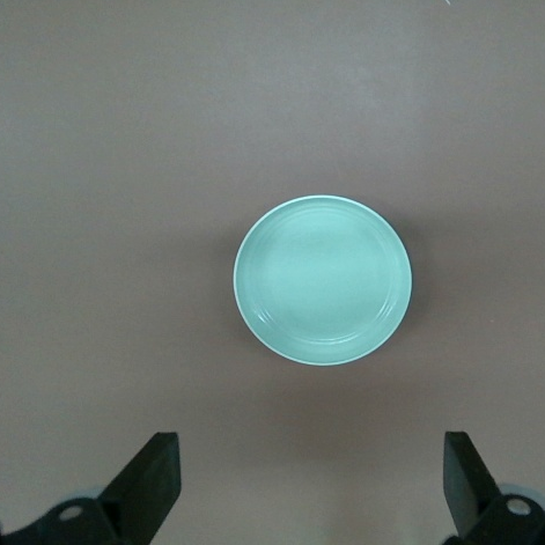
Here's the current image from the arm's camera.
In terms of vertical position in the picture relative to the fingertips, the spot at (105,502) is further down.
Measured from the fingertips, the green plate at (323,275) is 35.8 cm away.
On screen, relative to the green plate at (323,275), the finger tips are lower.
